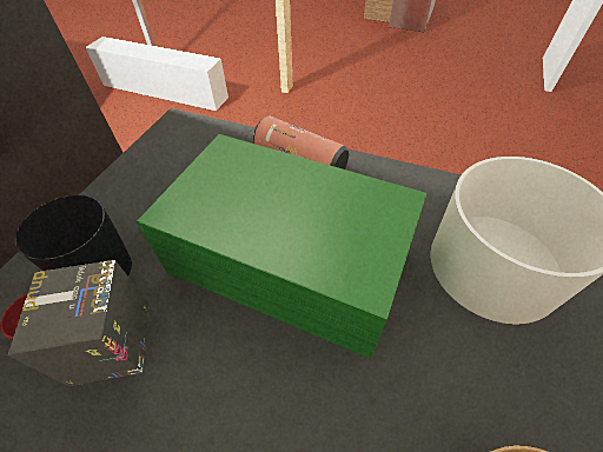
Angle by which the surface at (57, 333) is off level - 0 deg
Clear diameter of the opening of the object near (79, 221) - 7.9 centimetres
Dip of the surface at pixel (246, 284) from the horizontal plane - 90 deg
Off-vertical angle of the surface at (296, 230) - 90 deg
